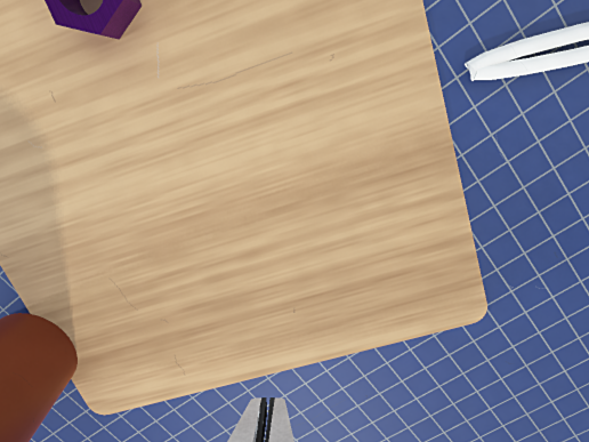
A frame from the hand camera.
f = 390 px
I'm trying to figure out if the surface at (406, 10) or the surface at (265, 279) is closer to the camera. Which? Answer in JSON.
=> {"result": "surface at (406, 10)"}
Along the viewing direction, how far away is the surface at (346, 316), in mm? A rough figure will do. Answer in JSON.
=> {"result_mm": 221}
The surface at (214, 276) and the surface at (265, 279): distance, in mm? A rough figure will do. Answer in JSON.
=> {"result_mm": 29}
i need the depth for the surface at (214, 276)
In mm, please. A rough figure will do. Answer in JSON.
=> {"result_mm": 219}
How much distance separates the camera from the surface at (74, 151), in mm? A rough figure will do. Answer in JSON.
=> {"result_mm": 201}
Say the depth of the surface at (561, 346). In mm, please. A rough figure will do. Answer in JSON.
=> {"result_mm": 220}
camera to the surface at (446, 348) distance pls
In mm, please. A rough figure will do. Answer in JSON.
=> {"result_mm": 225}
